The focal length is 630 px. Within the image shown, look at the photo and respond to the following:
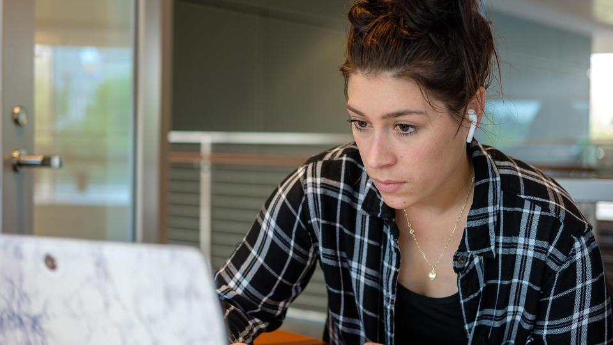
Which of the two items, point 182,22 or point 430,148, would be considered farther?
point 182,22

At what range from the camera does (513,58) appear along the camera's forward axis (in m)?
2.23

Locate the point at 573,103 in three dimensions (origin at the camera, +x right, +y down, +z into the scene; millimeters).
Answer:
(952, -245, 2244)

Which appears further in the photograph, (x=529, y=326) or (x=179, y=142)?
(x=179, y=142)

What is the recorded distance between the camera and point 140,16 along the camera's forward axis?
7.75 feet

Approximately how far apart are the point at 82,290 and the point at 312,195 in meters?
0.74

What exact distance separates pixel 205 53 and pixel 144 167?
1.49 m

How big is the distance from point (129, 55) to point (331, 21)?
0.86 metres

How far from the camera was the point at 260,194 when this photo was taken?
371cm

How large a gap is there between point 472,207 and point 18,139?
1.32m

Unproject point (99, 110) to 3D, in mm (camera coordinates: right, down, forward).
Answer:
(-737, -221, 2240)

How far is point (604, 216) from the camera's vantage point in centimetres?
199

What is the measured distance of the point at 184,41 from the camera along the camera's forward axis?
3.77m

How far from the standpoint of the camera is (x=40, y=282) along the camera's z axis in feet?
1.57

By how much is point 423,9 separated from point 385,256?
0.45 m

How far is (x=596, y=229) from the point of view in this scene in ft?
6.25

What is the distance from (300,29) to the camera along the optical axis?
2898 mm

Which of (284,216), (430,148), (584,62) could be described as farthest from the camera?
(584,62)

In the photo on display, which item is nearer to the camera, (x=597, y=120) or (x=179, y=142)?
(x=597, y=120)

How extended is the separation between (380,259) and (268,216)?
0.72ft

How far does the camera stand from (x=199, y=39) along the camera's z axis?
3.70 meters

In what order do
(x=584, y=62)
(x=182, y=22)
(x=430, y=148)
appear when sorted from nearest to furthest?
(x=430, y=148) → (x=584, y=62) → (x=182, y=22)

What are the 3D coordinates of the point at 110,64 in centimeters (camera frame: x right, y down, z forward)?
(-70, -39, 226)
